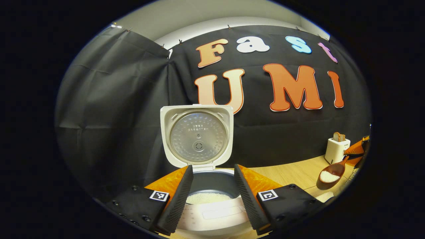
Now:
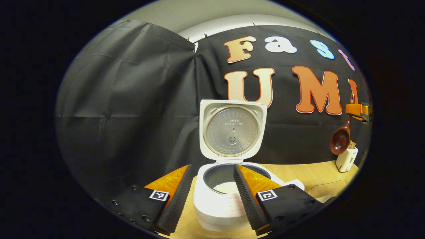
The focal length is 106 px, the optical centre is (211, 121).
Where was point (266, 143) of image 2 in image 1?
[241, 146]
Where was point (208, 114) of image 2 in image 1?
[169, 121]
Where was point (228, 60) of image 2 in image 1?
[199, 65]
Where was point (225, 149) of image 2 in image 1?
[193, 156]
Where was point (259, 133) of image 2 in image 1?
[228, 137]
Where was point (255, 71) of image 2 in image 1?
[224, 74]
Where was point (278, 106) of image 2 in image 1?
[250, 107]
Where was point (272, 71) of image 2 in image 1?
[242, 71]
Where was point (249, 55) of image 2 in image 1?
[219, 57]
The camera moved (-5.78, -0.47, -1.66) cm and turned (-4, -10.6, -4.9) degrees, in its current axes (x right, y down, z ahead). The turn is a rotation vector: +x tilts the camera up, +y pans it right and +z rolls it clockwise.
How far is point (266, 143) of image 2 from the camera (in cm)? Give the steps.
In image 1: (241, 146)
Lens distortion: too large to triangulate
Depth by eye ≈ 57.5 cm
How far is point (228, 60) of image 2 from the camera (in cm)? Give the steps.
In image 1: (199, 65)
Lens distortion: too large to triangulate
Depth by eye ≈ 70.0 cm
